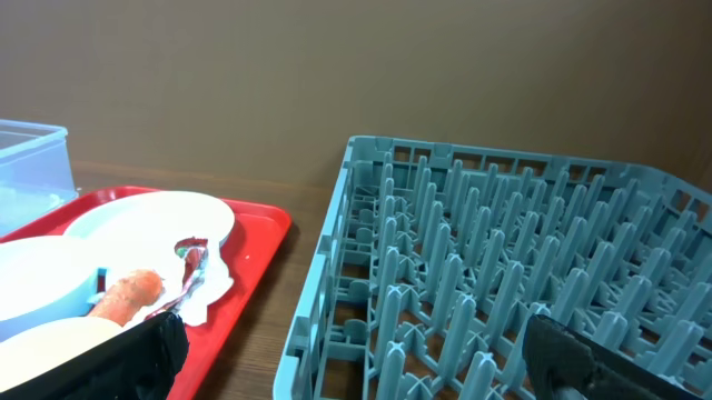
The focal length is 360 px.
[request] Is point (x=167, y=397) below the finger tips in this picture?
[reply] Yes
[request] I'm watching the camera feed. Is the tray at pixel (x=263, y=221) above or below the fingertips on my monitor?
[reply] Above
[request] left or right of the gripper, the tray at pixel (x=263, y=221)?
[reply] Left
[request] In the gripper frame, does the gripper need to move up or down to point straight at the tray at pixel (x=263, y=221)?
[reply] Down
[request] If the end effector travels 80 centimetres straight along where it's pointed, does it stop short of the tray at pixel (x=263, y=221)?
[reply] No
